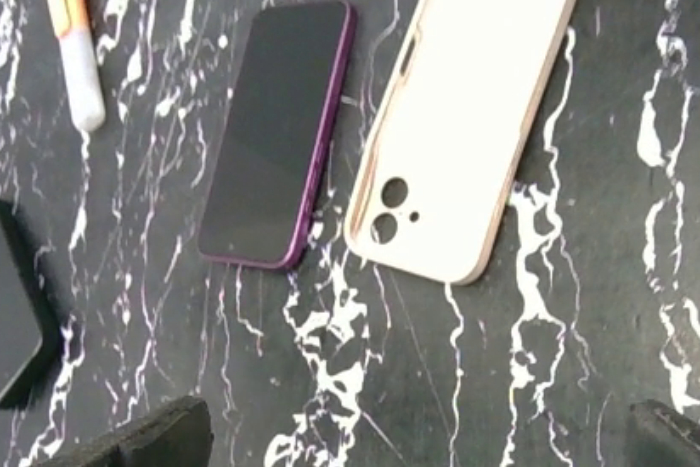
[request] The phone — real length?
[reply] A ruler laid along the phone would read about 14.9 cm.
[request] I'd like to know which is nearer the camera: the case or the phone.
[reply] Weighing the case against the phone for camera distance, the nearer is the case.
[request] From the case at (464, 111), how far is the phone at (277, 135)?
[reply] Taking depth into account, the case and the phone are 11.1 cm apart.
